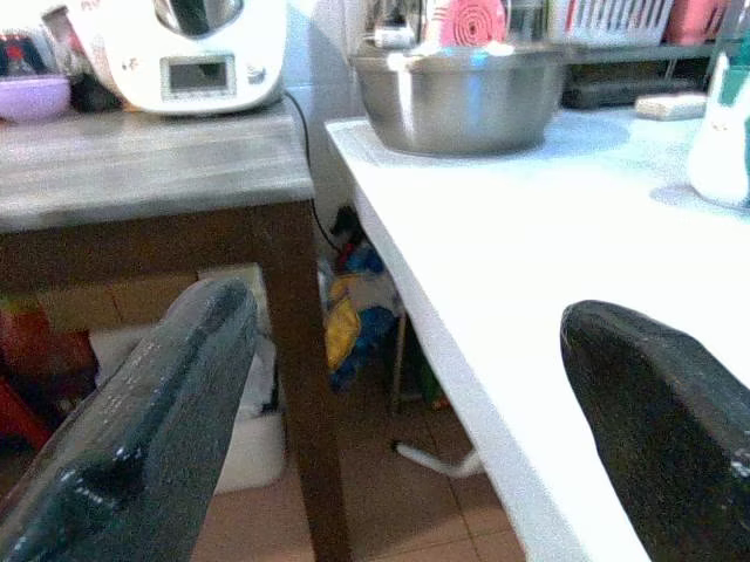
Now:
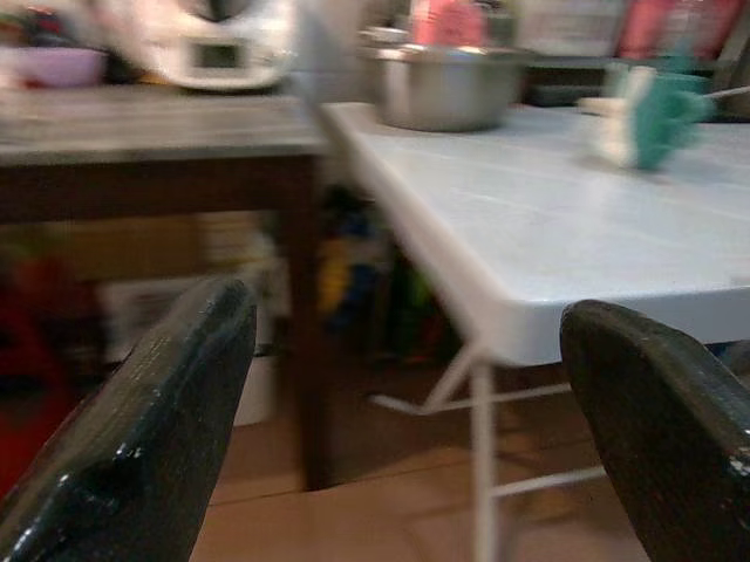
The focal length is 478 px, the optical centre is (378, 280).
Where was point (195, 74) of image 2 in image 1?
[176, 98]
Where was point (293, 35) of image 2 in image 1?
[288, 44]
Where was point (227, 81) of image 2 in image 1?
[213, 104]
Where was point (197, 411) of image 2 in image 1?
on the gripper
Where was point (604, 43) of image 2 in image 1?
[656, 29]
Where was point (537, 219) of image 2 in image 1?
hidden
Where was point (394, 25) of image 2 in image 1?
[404, 23]
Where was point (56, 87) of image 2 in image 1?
[22, 122]
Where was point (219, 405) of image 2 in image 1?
on the gripper
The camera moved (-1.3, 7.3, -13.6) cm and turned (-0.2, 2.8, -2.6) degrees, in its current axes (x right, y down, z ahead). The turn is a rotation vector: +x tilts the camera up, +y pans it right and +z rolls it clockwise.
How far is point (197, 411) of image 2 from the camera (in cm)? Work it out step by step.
Match in image 1: it moves with the camera, so can't triangulate
Estimated depth ≈ 7.0 cm
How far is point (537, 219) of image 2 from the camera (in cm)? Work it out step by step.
Match in image 1: hidden, so can't triangulate
Estimated depth ≈ 37.8 cm
